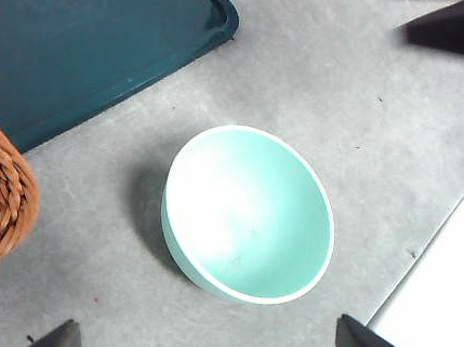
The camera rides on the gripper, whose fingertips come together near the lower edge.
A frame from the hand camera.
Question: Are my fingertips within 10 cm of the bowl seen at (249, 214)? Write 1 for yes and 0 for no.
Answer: 0

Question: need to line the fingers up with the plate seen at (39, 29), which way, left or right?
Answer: left

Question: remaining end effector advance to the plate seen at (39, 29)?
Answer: 0.269 m

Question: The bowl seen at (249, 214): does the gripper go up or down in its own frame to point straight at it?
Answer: down

